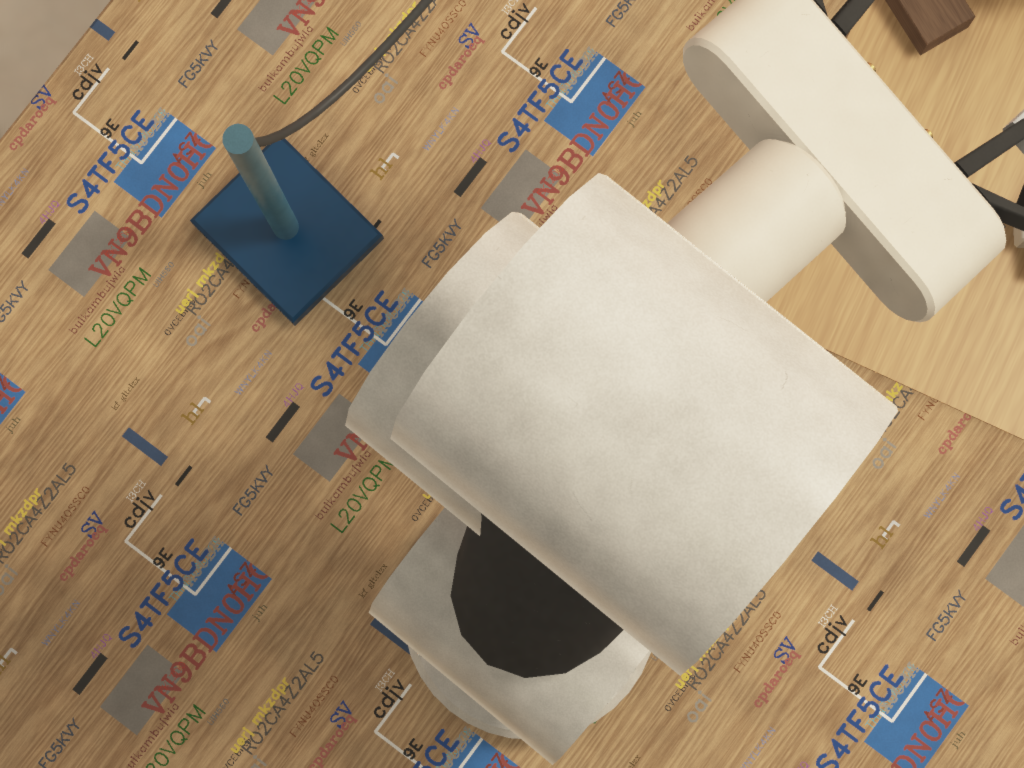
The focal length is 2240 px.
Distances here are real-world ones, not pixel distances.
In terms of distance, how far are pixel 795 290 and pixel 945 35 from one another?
16.2cm

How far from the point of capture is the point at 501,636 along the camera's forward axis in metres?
0.906

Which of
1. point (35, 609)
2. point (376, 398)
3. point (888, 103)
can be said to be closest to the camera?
point (376, 398)

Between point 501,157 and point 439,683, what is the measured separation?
0.292m

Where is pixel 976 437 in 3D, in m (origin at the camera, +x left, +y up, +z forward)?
(-0.252, -0.029, 1.217)

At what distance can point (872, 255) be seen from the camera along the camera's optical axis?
862mm

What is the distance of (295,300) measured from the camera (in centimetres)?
121.4

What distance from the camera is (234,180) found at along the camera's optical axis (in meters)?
1.223

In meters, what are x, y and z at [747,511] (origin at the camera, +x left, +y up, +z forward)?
(-0.064, -0.035, 0.609)

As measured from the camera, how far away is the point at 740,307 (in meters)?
0.636

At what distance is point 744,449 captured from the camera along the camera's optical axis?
61.2 centimetres

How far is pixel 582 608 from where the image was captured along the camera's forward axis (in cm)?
77.2

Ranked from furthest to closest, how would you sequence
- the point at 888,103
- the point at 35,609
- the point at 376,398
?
the point at 35,609
the point at 888,103
the point at 376,398

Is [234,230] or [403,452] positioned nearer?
[403,452]

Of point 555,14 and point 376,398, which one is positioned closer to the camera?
point 376,398

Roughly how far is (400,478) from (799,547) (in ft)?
0.719

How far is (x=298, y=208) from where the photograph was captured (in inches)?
48.06

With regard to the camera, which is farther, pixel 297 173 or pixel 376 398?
pixel 297 173

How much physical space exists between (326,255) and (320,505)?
136 millimetres

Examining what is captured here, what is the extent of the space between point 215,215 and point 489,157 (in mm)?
154

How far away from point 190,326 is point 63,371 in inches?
2.89

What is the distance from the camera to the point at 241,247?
47.96 inches

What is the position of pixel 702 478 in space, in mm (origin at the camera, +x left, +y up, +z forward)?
(-52, -26, 611)
